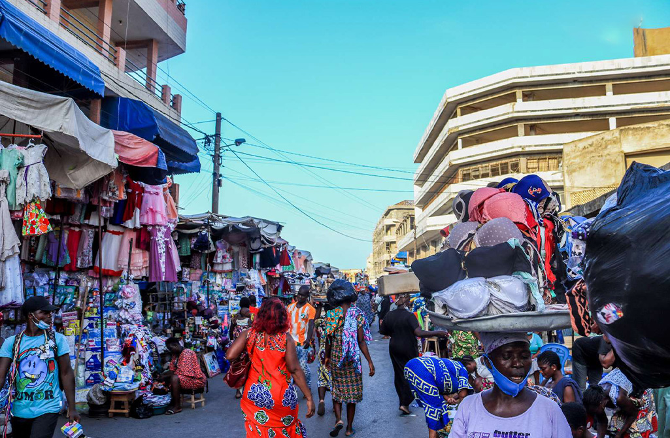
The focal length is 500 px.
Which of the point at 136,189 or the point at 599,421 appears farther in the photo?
the point at 136,189

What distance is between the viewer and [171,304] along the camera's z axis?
38.9 ft

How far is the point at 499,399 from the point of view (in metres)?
2.52

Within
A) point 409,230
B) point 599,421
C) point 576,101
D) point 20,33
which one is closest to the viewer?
point 599,421

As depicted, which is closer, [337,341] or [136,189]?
[337,341]

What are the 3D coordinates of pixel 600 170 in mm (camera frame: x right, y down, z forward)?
(11796, -2165, 22203)

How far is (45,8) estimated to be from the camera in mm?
10945

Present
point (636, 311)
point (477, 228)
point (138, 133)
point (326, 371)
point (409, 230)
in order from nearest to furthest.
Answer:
1. point (636, 311)
2. point (477, 228)
3. point (326, 371)
4. point (138, 133)
5. point (409, 230)

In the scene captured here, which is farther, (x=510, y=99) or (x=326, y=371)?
(x=510, y=99)

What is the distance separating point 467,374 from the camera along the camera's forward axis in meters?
4.15

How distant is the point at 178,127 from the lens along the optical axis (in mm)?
10461

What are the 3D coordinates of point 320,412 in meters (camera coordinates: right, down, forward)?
(-0.23, 3.10, 8.00)

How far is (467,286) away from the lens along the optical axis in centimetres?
238

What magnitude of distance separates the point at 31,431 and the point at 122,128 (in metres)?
6.43

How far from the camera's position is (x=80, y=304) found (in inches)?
333

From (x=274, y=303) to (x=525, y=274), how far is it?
2.96 metres

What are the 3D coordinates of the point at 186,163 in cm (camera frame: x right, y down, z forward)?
(-333, -124, 1122)

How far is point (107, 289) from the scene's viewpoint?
9.01m

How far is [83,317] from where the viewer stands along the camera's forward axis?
8.47m

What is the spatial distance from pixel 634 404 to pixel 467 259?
2610mm

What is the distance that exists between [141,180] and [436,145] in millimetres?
35916

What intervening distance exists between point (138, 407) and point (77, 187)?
11.6 feet

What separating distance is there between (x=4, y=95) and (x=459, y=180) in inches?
1381
